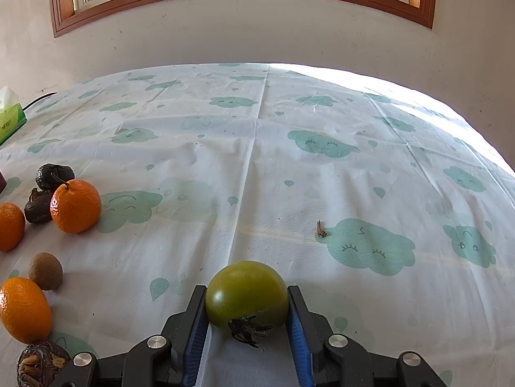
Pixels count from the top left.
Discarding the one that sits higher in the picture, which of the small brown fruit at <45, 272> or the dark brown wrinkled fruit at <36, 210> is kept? the small brown fruit
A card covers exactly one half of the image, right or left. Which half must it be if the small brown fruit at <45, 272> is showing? right
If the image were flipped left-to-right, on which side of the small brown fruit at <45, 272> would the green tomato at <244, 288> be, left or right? left
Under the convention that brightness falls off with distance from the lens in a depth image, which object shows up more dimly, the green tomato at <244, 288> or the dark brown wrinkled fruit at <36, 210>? the dark brown wrinkled fruit
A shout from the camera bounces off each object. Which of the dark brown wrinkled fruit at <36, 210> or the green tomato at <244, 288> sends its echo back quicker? the green tomato
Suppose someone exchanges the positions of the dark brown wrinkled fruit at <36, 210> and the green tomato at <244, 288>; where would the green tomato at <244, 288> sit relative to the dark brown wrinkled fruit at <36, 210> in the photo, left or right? left
